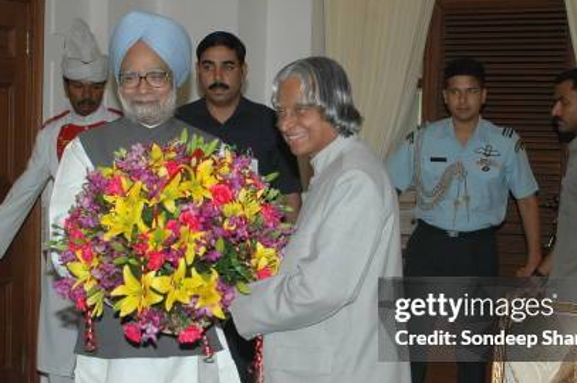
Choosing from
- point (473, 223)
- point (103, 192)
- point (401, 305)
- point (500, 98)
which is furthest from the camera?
point (500, 98)

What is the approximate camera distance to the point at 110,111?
15.9 ft

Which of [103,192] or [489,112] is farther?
[489,112]

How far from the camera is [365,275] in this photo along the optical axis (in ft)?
8.10

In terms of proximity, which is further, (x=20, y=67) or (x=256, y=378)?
(x=20, y=67)

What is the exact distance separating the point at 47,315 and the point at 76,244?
238 centimetres

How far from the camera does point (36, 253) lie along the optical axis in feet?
16.9

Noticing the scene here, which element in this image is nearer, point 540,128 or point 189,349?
point 189,349

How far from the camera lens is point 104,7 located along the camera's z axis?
5268 millimetres

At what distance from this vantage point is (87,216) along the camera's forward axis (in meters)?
2.39

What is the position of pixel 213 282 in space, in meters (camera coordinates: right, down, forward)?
(-0.17, 0.21, 2.38)

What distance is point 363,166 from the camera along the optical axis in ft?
8.16

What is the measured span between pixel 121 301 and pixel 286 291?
38cm

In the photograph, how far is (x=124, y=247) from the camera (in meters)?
2.34

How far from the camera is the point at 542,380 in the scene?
3015mm

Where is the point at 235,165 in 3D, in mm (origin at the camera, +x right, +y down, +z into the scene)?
(-128, -63, 2501)

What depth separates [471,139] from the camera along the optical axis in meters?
4.58

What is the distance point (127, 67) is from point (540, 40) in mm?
3047

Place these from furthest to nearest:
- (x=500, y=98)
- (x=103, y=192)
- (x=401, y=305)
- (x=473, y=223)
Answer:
(x=500, y=98) > (x=473, y=223) > (x=401, y=305) > (x=103, y=192)

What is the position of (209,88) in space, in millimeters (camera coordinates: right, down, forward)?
(-309, -403, 4084)

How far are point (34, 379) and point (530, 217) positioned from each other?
8.39ft

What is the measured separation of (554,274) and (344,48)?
189 centimetres

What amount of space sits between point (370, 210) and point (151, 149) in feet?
1.75
